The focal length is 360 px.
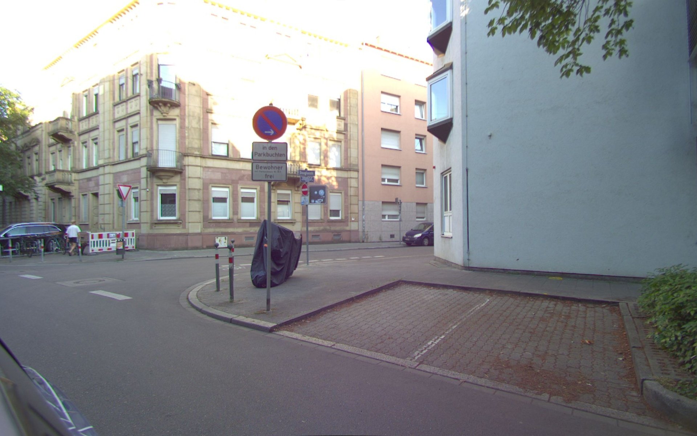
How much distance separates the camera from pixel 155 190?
64.8 ft

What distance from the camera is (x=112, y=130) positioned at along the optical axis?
22586mm

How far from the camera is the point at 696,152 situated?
736 cm

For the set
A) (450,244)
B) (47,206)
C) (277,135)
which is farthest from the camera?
(47,206)

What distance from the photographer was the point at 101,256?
17.4 meters

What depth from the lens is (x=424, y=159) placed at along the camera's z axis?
29768mm

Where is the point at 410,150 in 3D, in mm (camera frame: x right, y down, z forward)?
(5386, -5134, 28947)

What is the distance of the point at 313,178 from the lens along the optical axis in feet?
41.5

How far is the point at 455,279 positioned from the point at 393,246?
16.6 meters

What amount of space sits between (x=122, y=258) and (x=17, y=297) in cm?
965

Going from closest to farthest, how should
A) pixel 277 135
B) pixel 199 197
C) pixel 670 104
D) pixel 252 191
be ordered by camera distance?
1. pixel 277 135
2. pixel 670 104
3. pixel 199 197
4. pixel 252 191

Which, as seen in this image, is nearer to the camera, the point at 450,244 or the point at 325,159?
the point at 450,244

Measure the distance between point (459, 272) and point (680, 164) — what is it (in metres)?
5.10

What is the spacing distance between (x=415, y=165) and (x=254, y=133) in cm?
2465

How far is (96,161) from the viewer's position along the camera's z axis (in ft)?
80.8

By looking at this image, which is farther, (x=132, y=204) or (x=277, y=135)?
(x=132, y=204)

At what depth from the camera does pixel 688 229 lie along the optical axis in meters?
7.41

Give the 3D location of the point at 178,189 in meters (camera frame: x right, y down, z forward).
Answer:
(-9.00, -1.44, 19.79)

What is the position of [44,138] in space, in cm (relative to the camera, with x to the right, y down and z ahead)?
(-2428, -617, 2940)

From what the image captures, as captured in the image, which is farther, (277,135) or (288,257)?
(288,257)

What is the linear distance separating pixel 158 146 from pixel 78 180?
1024 cm

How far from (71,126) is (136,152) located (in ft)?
27.8

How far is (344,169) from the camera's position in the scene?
25525 mm
